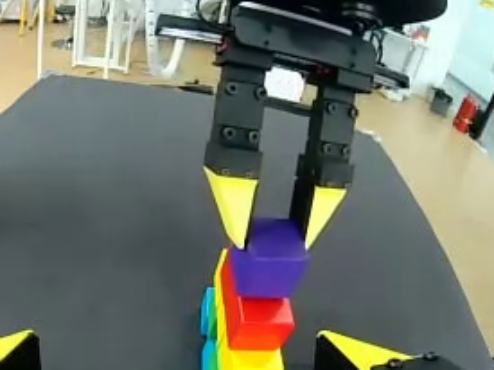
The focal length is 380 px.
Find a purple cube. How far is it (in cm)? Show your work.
Pixel: (270, 266)
Edge pixels: (230, 258), (308, 258)
Apparent size = 308 - 230 = 78 px
Real size ≈ 3.8 cm
Distance = focal length × real size / apparent size = 380 × 3.8 / 78 = 18.5 cm
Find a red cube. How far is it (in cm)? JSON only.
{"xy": [257, 324], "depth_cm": 18.6}
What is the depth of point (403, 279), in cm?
39.2
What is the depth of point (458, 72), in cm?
365.0
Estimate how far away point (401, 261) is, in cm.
41.7
